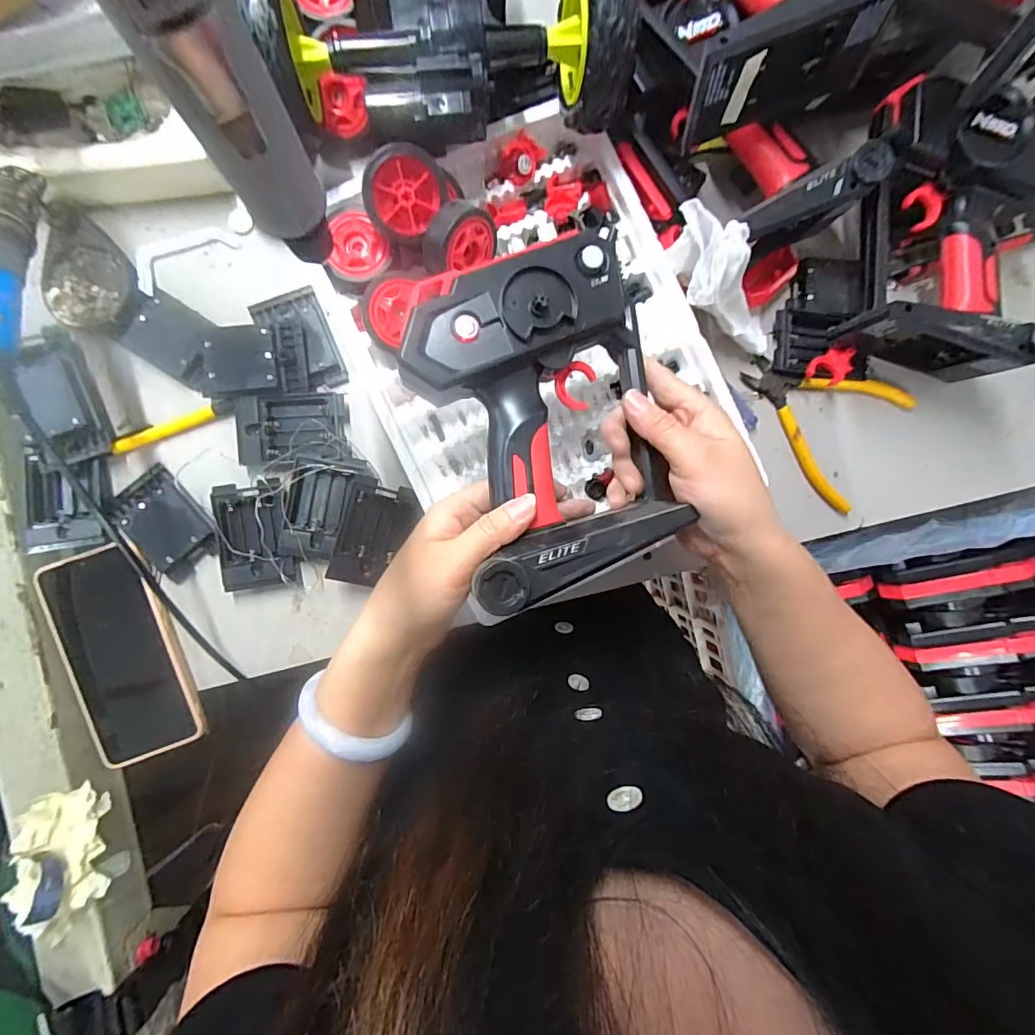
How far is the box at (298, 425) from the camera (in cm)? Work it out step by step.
Opposite edges: (236, 433), (348, 422)
Physical size across the line of sight ≈ 8.9 cm
Size in the image = √((348 − 236)² + (433 − 422)²) = 113 px
Focal length ≈ 490 px
Distance = focal length × physical size ÷ size in the image = 490 × 8.9 ÷ 113 = 38.6 cm
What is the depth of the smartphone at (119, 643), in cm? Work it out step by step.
Opposite edges: (82, 552), (160, 754)
Physical size across the line of sight ≈ 16.5 cm
Size in the image = √((160 − 82)² + (754 − 552)²) = 217 px
Distance = focal length × physical size ÷ size in the image = 490 × 16.5 ÷ 217 = 37.3 cm
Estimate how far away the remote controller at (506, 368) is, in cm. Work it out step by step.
Opposite edges: (501, 258), (603, 573)
Physical size across the line of sight ≈ 19.3 cm
Size in the image = √((603 − 501)² + (573 − 258)²) = 331 px
Distance = focal length × physical size ÷ size in the image = 490 × 19.3 ÷ 331 = 28.6 cm
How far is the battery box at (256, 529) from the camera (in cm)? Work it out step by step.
Opposite edges: (260, 480), (276, 587)
Physical size across the line of sight ≈ 8.6 cm
Size in the image = √((276 − 260)² + (587 − 480)²) = 108 px
Distance = focal length × physical size ÷ size in the image = 490 × 8.6 ÷ 108 = 39.0 cm
